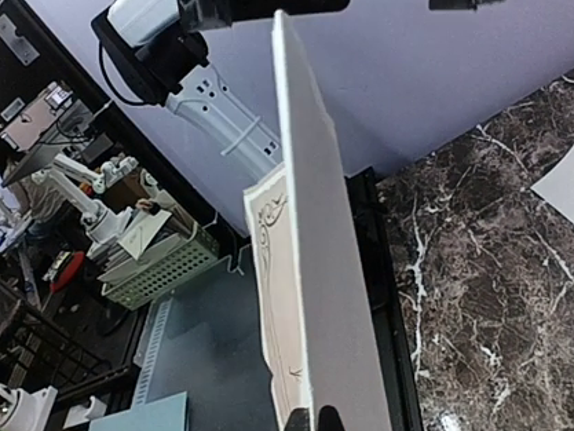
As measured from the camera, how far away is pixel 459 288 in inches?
19.78

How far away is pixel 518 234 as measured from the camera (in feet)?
1.62

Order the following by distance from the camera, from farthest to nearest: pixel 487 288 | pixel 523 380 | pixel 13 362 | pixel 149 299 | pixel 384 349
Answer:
pixel 13 362 > pixel 149 299 > pixel 384 349 > pixel 487 288 > pixel 523 380

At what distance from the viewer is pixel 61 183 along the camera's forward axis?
1.26 metres

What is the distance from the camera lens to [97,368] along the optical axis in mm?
2541

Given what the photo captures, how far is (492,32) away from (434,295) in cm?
41.0

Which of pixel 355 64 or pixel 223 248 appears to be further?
pixel 223 248

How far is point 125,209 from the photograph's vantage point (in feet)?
4.50

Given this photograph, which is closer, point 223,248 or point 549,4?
point 549,4

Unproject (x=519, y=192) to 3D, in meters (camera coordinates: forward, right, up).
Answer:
(0.535, 0.287, 0.026)

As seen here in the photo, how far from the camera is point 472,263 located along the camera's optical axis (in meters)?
0.51

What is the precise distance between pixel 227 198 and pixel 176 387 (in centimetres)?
34.0

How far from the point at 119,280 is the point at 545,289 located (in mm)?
786

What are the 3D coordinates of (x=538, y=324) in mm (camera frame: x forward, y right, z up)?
(403, 240, -108)

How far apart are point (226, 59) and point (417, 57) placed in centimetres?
28.9

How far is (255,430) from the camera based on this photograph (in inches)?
21.29

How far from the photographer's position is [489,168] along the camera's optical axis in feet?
1.97

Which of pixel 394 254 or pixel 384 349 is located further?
pixel 394 254

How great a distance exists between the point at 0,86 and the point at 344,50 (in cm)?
62.8

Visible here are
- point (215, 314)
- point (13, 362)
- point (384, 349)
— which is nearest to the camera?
point (384, 349)

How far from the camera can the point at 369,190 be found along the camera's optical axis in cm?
74.6

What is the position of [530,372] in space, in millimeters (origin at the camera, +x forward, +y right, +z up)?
(375, 219, -146)

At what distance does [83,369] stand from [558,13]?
282.3 centimetres
